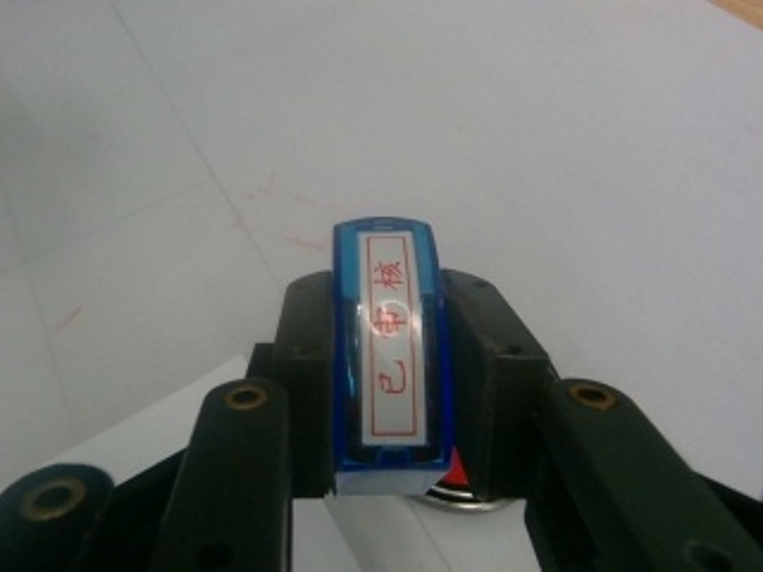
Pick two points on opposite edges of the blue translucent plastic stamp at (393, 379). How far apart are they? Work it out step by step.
Real size ≈ 4.7 cm
Endpoints: (393, 220), (393, 492)
Size in pixels = 492 − 220 = 272 px
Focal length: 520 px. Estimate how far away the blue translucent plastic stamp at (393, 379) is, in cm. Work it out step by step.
Distance from the camera = focal length × real size ÷ size in pixels = 520 × 4.7 ÷ 272 = 9.0 cm
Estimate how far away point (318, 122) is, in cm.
26.3
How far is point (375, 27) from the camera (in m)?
0.302
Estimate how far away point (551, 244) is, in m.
0.218
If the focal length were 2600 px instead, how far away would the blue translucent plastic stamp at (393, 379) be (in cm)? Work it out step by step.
Distance from the camera = focal length × real size ÷ size in pixels = 2600 × 4.7 ÷ 272 = 44.9 cm
